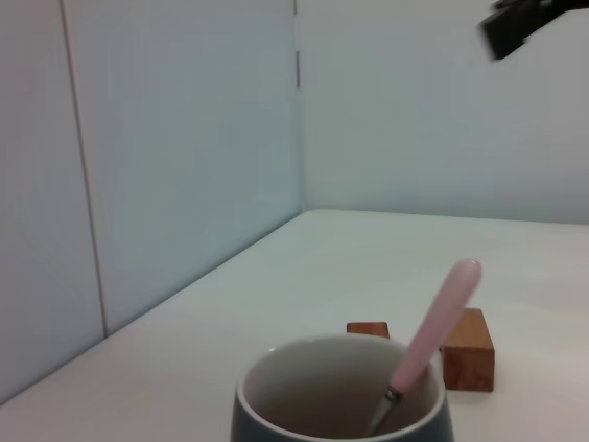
Q1. checking depth order, the spot at pixel <355, 319> or the spot at pixel <0, 372> nearer the camera?
A1. spot at pixel <0, 372>

Q2. What depth would a depth sensor at the camera report for the spot at pixel <292, 92>, in cm? Leave out the unit.
A2. 78.2

Q3. Tell me the distance between the spot at pixel <292, 92> and the spot at pixel <93, 167>. I need it in cm. Leave out the unit.
A3. 36.7

Q4. Distance between the spot at pixel <355, 319> and the spot at pixel <0, 372> please
I need it in cm. Leave out the unit.
A4. 25.5

